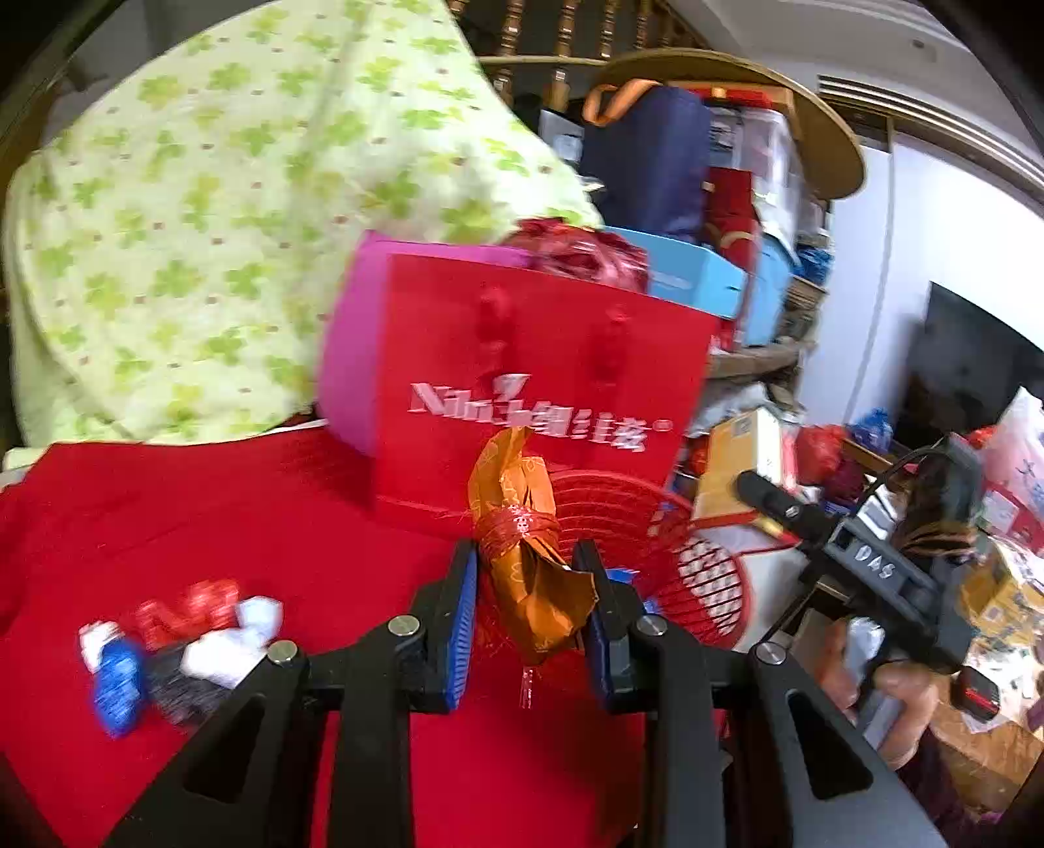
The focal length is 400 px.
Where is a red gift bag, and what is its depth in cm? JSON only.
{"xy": [483, 348], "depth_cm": 38.1}
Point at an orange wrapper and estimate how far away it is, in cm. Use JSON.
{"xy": [545, 602], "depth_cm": 9.5}
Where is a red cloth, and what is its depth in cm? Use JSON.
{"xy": [350, 569], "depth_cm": 42.0}
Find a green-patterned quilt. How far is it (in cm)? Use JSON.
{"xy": [233, 239], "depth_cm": 67.2}
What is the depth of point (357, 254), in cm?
63.4
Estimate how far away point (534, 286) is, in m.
0.36
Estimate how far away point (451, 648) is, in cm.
7.6
